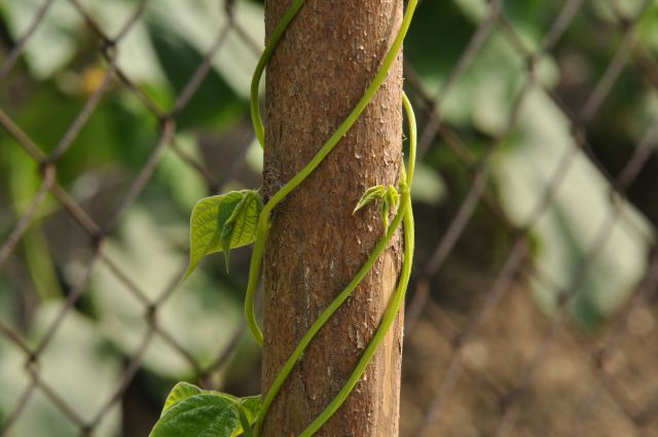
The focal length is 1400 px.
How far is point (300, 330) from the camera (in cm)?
40.2
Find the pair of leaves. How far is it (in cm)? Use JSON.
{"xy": [223, 224], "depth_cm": 41.5}
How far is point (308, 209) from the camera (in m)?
0.40
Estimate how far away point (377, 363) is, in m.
0.41
